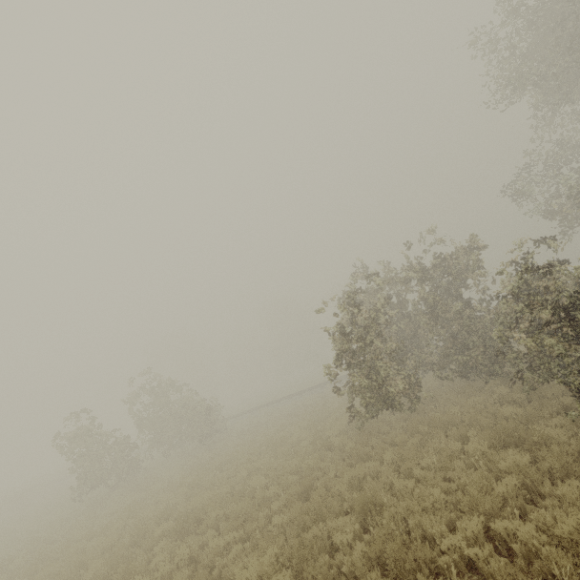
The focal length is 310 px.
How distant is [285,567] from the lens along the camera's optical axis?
20.1 feet

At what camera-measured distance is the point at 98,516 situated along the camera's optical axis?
14507mm

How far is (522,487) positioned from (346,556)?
362 cm

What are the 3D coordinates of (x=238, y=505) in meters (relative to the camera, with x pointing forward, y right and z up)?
(10.25, -1.77, -7.34)

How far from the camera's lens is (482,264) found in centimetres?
1390

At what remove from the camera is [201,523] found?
991cm

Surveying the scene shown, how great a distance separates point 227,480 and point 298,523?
6.71 m

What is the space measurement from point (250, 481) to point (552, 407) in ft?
33.2

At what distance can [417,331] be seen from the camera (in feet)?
51.2

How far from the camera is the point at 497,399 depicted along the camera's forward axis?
36.1 ft

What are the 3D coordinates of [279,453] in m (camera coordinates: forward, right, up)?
(13.73, -0.50, -7.47)

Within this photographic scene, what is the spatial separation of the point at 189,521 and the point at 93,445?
46.7 ft

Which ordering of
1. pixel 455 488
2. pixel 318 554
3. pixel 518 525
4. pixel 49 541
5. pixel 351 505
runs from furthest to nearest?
pixel 49 541
pixel 351 505
pixel 455 488
pixel 318 554
pixel 518 525

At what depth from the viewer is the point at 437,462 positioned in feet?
26.1

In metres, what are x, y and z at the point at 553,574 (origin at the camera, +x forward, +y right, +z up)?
(4.15, 3.69, -3.99)

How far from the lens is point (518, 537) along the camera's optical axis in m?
4.94

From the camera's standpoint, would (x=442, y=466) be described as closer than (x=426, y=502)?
No

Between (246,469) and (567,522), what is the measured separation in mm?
11447

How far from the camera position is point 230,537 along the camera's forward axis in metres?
7.87

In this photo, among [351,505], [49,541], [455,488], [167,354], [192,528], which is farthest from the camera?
[167,354]

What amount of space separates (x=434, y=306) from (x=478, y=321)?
6.35ft

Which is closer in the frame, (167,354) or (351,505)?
(351,505)

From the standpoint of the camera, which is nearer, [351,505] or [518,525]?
[518,525]
